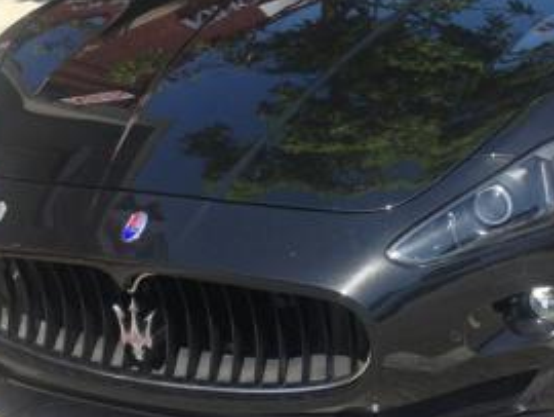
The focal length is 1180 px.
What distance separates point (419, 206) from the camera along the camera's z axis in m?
2.55

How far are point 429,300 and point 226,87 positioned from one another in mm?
878

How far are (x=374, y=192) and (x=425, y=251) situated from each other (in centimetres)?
19

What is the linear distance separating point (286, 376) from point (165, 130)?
0.69 meters

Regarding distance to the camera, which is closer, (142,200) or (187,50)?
(142,200)

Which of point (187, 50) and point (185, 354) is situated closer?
point (185, 354)

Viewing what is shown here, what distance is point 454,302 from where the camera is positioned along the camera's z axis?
2499 mm

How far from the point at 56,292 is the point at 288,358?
0.61 meters

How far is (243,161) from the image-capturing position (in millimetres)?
2760

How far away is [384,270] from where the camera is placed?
249 cm

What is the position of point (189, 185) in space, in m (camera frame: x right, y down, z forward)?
(-0.20, -0.05, 2.73)

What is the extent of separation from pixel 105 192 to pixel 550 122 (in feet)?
3.42

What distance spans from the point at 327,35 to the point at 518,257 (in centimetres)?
98

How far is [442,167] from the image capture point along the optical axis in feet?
8.58

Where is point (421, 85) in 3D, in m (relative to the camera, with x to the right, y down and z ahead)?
(0.36, -0.30, 2.91)

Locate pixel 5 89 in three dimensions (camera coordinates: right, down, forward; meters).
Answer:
(-0.75, -0.33, 3.35)

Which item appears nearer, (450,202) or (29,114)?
(450,202)

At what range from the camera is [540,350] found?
2.58m

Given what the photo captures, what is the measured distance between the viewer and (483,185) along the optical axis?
2.57 meters

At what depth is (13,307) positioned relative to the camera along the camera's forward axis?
9.78 ft

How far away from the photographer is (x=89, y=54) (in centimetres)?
342
